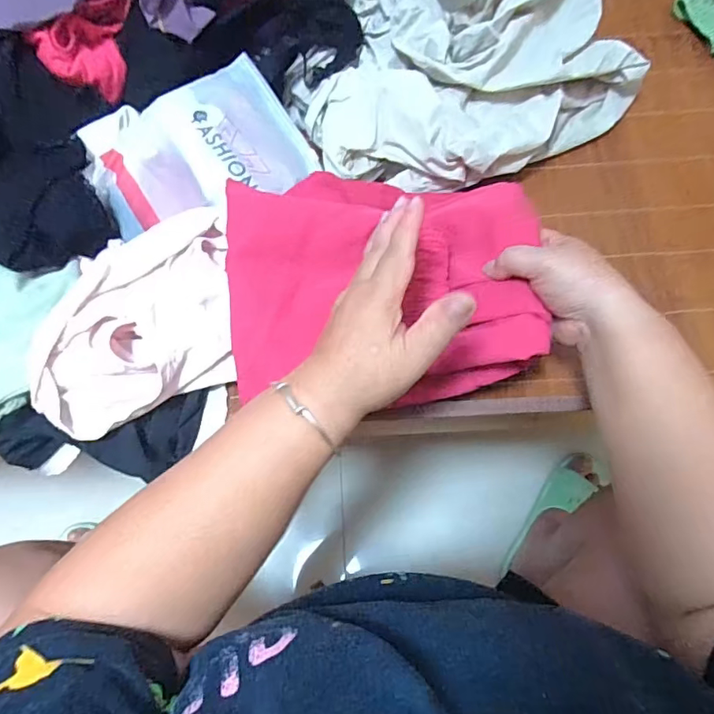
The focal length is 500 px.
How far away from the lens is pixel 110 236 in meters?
0.463

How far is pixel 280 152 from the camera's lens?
0.483 metres

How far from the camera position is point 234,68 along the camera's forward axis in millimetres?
512

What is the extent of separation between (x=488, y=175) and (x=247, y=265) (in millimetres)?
261

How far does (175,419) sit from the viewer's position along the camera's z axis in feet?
1.422

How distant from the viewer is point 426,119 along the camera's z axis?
0.467 m

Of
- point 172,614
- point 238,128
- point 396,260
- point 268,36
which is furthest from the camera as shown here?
point 268,36

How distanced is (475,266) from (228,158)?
0.247 m

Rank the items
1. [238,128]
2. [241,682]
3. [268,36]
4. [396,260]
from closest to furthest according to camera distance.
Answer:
[241,682] → [396,260] → [238,128] → [268,36]

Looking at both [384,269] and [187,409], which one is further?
[187,409]

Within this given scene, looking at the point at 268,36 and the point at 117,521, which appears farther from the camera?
the point at 268,36

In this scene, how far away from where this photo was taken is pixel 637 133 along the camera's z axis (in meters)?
0.551

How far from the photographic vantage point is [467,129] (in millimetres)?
472

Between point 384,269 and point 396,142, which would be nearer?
point 384,269

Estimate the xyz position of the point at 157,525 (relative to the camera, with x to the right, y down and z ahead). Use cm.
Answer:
(-11.2, 9.5, 28.3)

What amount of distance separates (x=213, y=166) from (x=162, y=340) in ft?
0.560

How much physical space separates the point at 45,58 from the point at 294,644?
551 millimetres

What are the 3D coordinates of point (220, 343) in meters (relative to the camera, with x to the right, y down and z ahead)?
(-0.117, -0.011, 0.429)

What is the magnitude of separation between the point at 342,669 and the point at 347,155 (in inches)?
17.26

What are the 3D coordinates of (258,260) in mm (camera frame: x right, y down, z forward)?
(-79, -78, 406)

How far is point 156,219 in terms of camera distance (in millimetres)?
443

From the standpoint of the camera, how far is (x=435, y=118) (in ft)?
1.530

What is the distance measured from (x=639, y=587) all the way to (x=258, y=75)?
1.834ft
